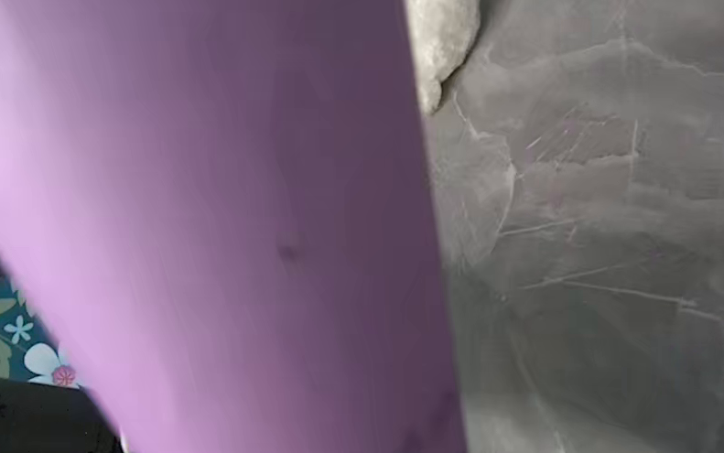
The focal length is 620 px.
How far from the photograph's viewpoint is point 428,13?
19.96 inches

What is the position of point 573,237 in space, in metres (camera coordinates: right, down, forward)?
(0.128, 0.007, 0.371)

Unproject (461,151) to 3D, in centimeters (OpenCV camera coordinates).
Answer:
(8.2, -5.5, 50.7)

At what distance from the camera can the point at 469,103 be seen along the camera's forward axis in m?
0.52

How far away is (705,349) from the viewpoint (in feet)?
0.91

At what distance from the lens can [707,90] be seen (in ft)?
1.10

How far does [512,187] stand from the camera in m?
0.43

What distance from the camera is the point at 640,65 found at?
1.254ft

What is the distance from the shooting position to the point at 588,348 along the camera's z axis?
1.088ft

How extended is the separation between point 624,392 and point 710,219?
0.293 feet

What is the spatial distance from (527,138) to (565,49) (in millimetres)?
63

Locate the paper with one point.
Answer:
[120, 128]

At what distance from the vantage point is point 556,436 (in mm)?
324
